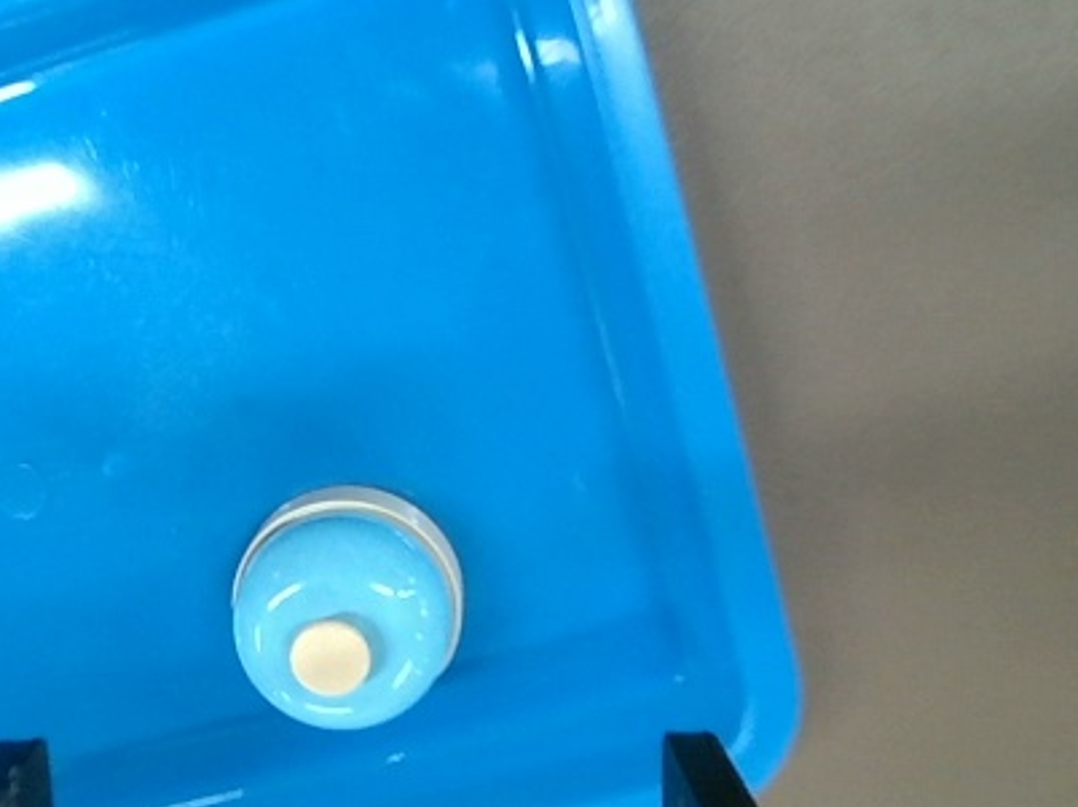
Operator: Quick check: width of the cream button near (339, 636)? Use meters. Number only.
Robot: 0.02
